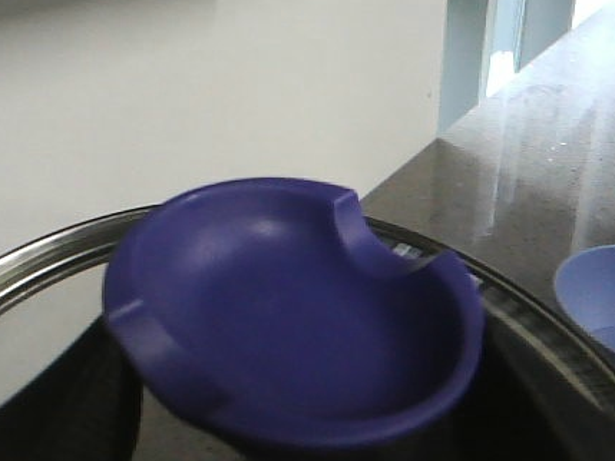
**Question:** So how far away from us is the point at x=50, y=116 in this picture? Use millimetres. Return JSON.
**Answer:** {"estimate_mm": 358}

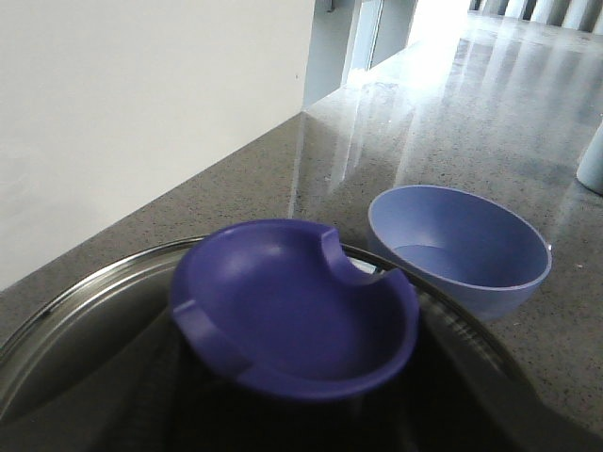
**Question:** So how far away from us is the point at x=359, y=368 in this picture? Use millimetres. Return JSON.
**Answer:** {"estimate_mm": 99}

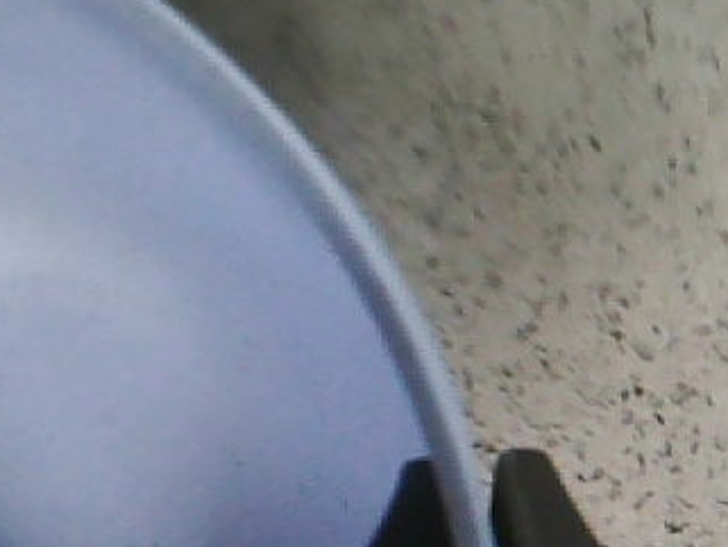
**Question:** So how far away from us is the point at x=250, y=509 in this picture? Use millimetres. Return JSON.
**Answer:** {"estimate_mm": 153}

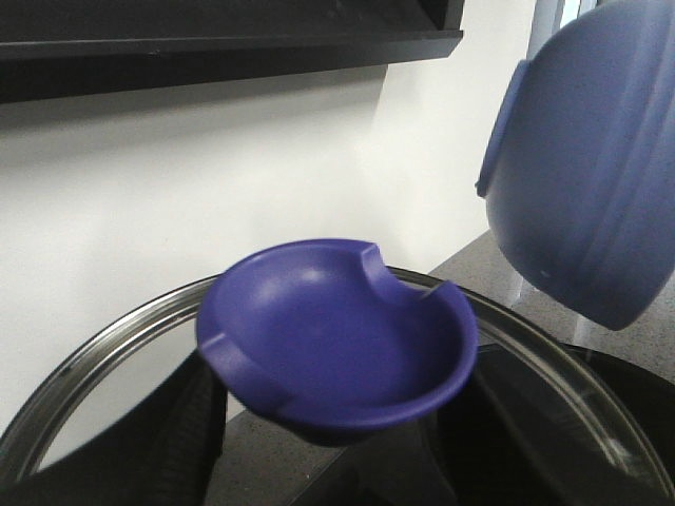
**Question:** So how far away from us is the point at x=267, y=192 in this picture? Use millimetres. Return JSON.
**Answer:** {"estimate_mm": 416}

